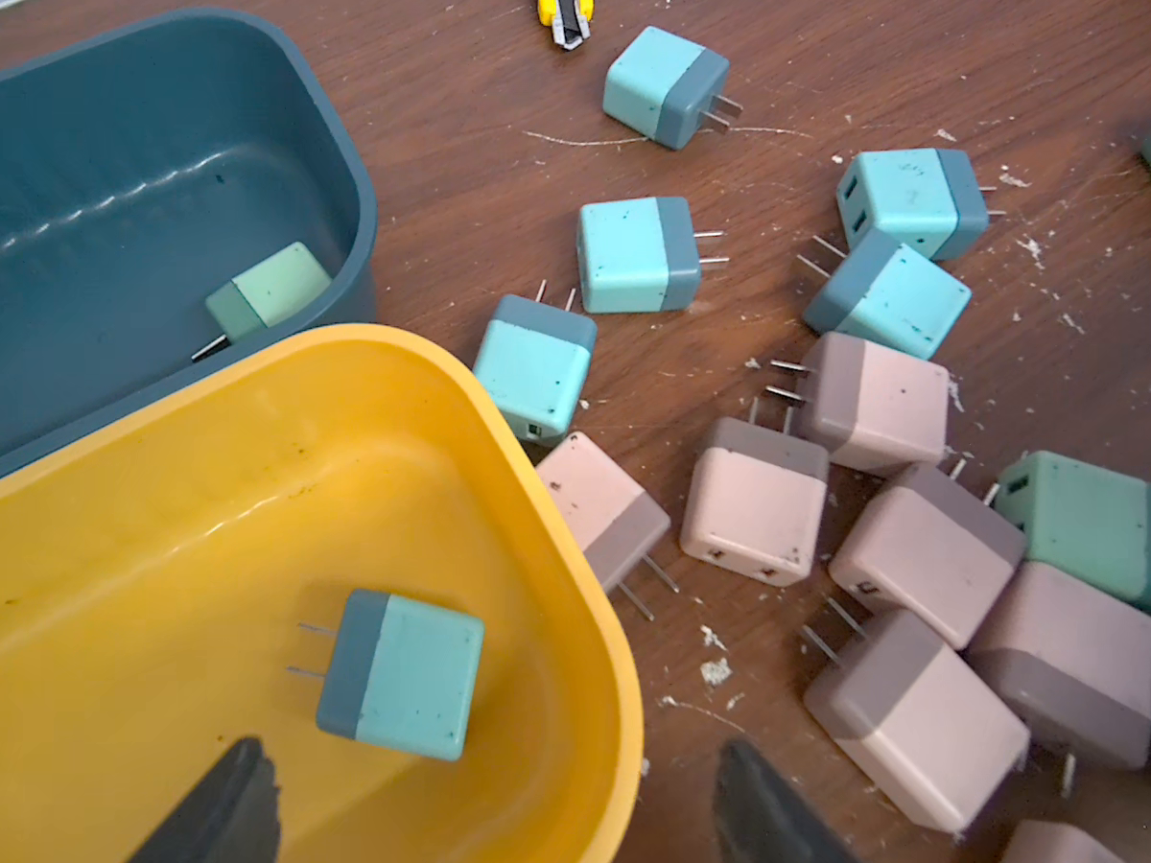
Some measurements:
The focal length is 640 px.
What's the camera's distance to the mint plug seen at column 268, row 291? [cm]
About 26 centimeters from the camera.
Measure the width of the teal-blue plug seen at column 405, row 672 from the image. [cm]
That'd be about 4 centimeters.
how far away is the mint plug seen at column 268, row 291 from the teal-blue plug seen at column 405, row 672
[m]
Looks like 0.15 meters.
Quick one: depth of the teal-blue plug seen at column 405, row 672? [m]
Roughly 0.20 meters from the viewpoint.
